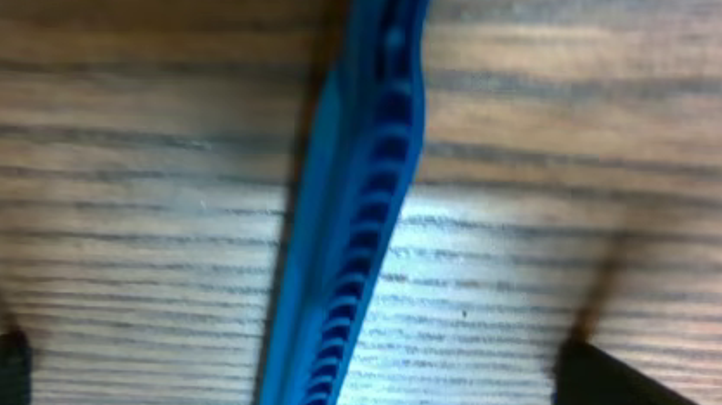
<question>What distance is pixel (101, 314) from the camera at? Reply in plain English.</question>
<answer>The camera is separated from pixel (101, 314) by 8.8 cm.</answer>
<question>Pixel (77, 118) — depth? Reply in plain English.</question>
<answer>Seen from the camera, pixel (77, 118) lies at a depth of 6.6 cm.</answer>
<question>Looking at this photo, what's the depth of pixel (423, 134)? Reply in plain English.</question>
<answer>The depth of pixel (423, 134) is 6.9 cm.</answer>
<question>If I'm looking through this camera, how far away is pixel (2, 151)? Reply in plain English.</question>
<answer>Measured from the camera, pixel (2, 151) is 6.8 cm away.</answer>
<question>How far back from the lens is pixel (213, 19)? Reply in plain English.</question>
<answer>From the lens, pixel (213, 19) is about 6.0 cm away.</answer>
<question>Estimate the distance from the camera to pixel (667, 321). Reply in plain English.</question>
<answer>The scene depth at pixel (667, 321) is 9.7 cm.</answer>
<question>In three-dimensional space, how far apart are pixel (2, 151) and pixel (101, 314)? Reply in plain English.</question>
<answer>The estimated distance from pixel (101, 314) to pixel (2, 151) is 3.2 cm.</answer>
